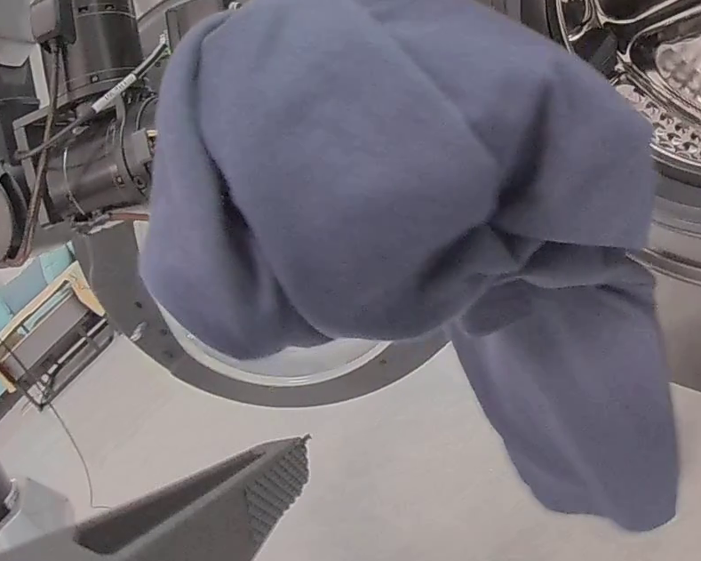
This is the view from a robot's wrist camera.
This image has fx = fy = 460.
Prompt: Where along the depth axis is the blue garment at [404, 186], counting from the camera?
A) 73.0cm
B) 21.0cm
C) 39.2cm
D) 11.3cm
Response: D) 11.3cm

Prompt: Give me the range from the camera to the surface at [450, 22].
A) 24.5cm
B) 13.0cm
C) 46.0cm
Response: B) 13.0cm

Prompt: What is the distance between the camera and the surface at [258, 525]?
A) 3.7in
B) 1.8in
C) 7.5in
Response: A) 3.7in

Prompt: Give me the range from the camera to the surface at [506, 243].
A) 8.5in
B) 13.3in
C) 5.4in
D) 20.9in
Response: C) 5.4in

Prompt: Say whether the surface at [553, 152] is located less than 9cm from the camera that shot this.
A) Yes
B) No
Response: B) No

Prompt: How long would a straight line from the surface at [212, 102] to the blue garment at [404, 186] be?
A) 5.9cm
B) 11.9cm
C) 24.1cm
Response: A) 5.9cm

